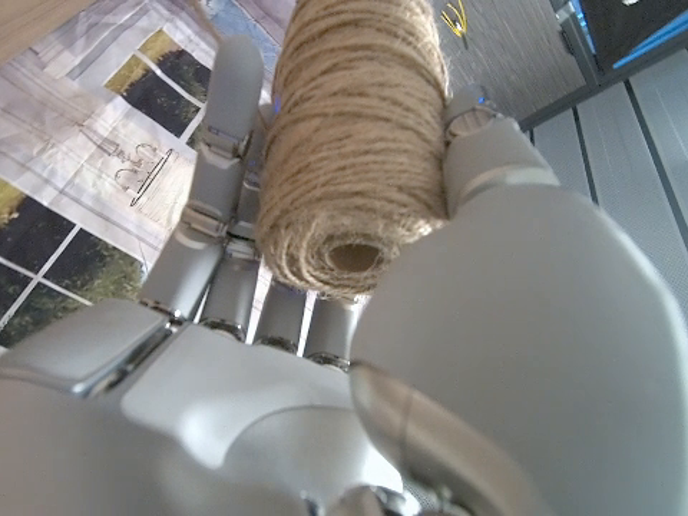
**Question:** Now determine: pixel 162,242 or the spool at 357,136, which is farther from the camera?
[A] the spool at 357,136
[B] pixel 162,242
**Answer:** [B] pixel 162,242

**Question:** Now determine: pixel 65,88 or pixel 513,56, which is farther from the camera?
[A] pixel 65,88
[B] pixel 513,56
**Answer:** [B] pixel 513,56

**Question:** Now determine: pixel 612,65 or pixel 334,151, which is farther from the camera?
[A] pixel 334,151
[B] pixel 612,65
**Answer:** [B] pixel 612,65

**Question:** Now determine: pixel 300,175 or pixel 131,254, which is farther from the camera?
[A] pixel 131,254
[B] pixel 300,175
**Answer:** [A] pixel 131,254

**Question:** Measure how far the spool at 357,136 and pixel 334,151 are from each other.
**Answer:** 0.7 cm

